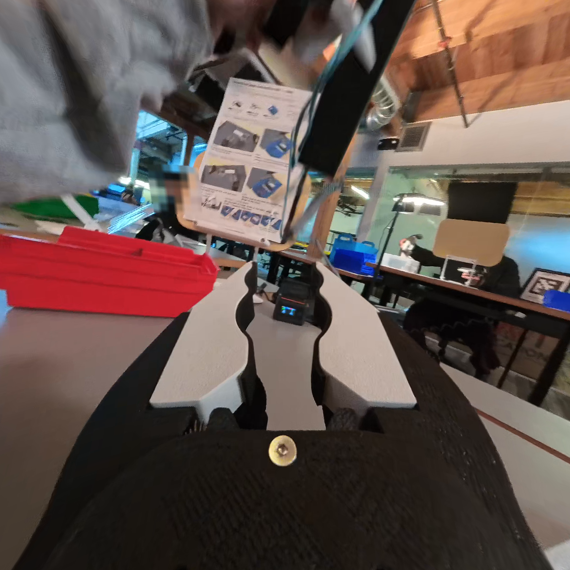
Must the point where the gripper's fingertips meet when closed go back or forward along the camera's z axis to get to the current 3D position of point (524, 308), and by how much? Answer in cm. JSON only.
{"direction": "forward", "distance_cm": 111.3}

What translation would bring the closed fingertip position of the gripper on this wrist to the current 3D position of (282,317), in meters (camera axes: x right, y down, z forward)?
(-0.006, 0.089, 0.396)

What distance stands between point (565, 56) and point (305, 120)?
3980 millimetres

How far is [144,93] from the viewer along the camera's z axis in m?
0.204

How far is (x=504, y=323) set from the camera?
270.8 centimetres

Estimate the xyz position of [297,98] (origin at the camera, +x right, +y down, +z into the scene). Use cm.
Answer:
(3.6, -51.6, 66.2)

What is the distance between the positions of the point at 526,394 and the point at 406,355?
3.440 metres

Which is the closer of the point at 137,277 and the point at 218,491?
the point at 218,491

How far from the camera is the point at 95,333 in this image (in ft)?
1.067

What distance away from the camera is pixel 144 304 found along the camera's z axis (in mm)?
395

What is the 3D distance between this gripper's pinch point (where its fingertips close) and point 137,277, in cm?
31.9

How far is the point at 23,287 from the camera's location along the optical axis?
0.325 meters

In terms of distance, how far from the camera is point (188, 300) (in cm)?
42.3

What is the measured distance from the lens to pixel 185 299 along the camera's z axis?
42.0cm

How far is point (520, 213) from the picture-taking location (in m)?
2.941

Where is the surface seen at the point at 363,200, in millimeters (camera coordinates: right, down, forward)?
(1510, -1630, 4616)

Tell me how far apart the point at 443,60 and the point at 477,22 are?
0.938 meters

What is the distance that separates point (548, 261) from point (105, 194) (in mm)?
6476

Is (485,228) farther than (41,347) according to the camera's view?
Yes

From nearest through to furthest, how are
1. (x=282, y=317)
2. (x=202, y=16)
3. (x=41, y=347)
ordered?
1. (x=202, y=16)
2. (x=41, y=347)
3. (x=282, y=317)

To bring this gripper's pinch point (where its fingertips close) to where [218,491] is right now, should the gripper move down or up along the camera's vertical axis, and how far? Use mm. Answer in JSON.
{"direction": "down", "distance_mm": 52}

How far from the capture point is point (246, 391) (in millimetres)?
73

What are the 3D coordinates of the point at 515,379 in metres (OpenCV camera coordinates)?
(2.586, 1.062, 2.686)

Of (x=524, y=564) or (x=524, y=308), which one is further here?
(x=524, y=308)

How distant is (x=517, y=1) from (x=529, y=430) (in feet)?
10.949

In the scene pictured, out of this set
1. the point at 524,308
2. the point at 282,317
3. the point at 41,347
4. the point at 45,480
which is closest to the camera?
the point at 45,480

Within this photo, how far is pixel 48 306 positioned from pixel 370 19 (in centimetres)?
51.2
